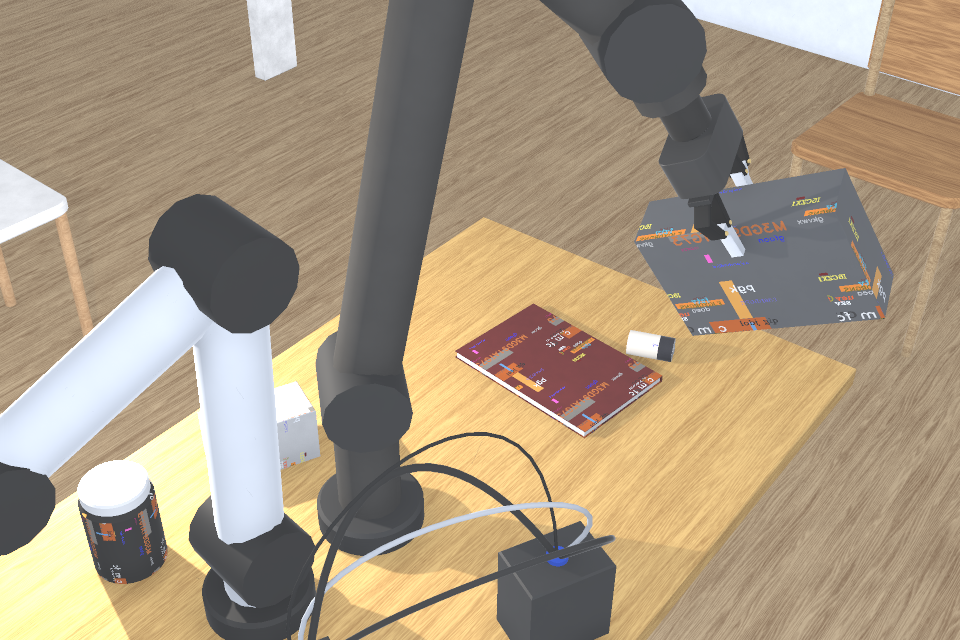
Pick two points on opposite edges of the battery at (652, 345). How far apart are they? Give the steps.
Real size ≈ 6.3 cm
Endpoints: (627, 341), (674, 350)
Size in the image = sqrt((674 - 627)^2 + (350 - 341)^2) = 48 px
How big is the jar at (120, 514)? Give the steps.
Real size ≈ 13.2 cm
Endpoints: (107, 462), (137, 581)
Size in the image = sqrt((137 - 107)^2 + (581 - 462)^2) = 123 px
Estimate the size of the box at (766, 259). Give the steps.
Real size ≈ 22.5 cm
Endpoints: (657, 278), (877, 241)
Size in the image = sqrt((877 - 657)^2 + (278 - 241)^2) = 223 px
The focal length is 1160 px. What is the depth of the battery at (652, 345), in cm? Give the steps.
Depth = focal length * real size / size in the image = 1160 * 6.3 / 48 = 152.2 cm
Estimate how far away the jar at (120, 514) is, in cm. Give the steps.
Depth = focal length * real size / size in the image = 1160 * 13.2 / 123 = 124.5 cm
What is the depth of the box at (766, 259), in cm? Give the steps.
Depth = focal length * real size / size in the image = 1160 * 22.5 / 223 = 117.0 cm
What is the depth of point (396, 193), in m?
1.04
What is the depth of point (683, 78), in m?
1.01
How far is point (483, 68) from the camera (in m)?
4.30
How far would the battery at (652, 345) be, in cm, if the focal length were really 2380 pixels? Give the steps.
Depth = focal length * real size / size in the image = 2380 * 6.3 / 48 = 312.4 cm
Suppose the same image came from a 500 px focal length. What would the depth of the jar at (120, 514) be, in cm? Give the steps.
Depth = focal length * real size / size in the image = 500 * 13.2 / 123 = 53.7 cm
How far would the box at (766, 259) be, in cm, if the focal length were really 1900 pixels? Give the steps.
Depth = focal length * real size / size in the image = 1900 * 22.5 / 223 = 191.7 cm
